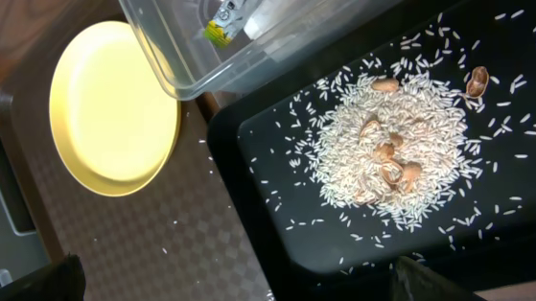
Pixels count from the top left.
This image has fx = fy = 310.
### With respect to the gripper, is the black tray at x=322, y=295 located on the left or on the right?
right

### Determine how far the end effector tips are from the brown tray at x=179, y=294. In meters, please.
0.274

### does the pale-yellow plate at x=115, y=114 fall within 0.7 m of gripper tips
Yes.

### Camera-to-black tray at x=322, y=295 range? In meters, please.
0.269

